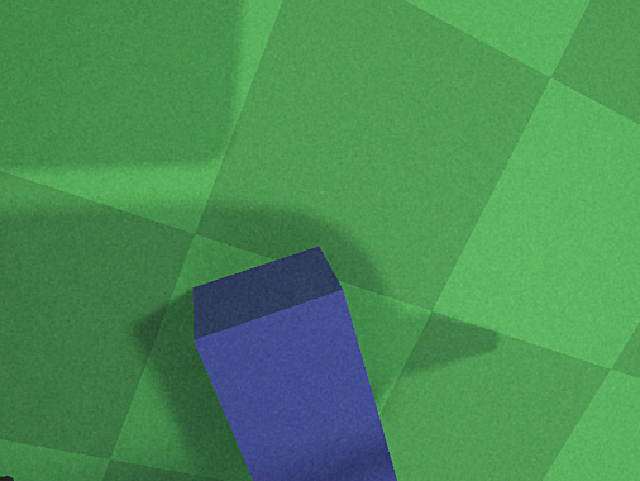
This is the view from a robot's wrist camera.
the block seen at (x=297, y=396) distance to camera - 11.3 centimetres
spatial distance the block seen at (x=297, y=396) to point (x=80, y=444) - 5.4 centimetres
depth of point (x=530, y=328) - 14.5 centimetres
distance from camera to point (x=309, y=355) - 11.0 centimetres
point (x=492, y=457) camera distance - 15.7 centimetres
point (x=558, y=49) distance from lens - 12.3 centimetres
distance from camera to point (x=347, y=252) - 12.9 centimetres
